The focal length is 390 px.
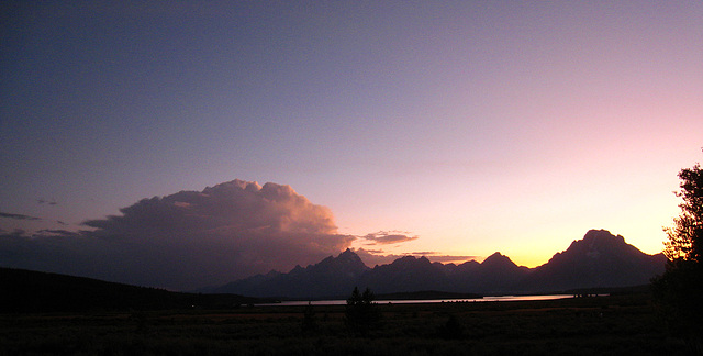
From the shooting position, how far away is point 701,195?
15.2 m

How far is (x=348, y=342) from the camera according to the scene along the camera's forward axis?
23.9 m

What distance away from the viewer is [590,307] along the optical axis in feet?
240

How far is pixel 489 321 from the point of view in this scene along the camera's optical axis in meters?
42.7

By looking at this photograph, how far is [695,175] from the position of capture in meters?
15.5

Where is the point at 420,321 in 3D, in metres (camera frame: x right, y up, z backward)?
(8.19, -17.10, -46.34)

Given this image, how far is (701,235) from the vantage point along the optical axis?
48.8 feet

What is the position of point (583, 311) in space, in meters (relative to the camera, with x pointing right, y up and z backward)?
(34.69, -19.93, -58.00)

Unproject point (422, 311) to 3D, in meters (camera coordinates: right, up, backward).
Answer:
(13.83, -26.05, -75.81)

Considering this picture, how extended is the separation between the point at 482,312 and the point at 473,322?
87.8 feet

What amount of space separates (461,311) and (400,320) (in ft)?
87.6

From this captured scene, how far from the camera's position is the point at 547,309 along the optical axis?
72625 millimetres

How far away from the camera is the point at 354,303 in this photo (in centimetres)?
3147

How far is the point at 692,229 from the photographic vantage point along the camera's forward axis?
1534cm
